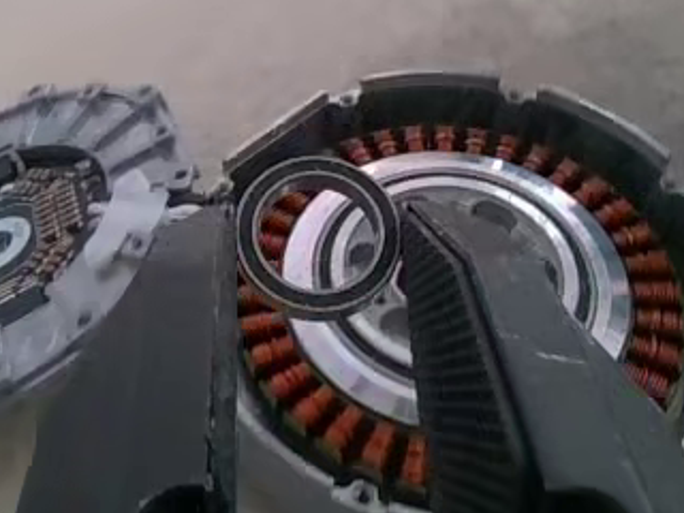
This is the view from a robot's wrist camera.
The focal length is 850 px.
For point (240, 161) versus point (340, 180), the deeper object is point (240, 161).
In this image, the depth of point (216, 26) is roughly 24 cm.
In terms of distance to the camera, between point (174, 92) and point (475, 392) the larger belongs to point (174, 92).
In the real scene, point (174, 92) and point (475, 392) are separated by 16 cm, point to point.
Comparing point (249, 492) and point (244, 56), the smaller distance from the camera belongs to point (249, 492).
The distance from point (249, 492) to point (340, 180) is 7 cm.
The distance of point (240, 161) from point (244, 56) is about 7 cm.
